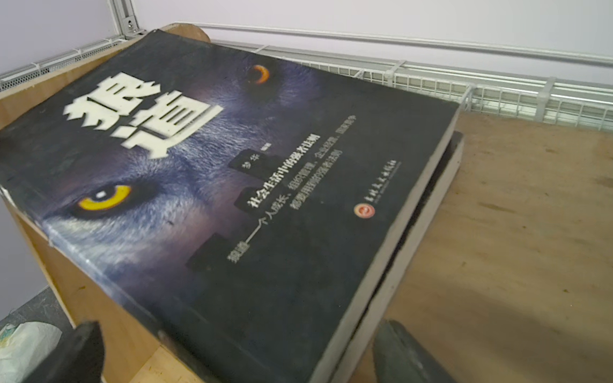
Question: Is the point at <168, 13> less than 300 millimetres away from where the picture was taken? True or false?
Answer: false

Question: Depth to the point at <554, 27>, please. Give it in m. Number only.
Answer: 0.318

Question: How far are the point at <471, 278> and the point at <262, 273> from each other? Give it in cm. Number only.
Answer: 7.6

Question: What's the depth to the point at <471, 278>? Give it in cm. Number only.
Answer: 14.9

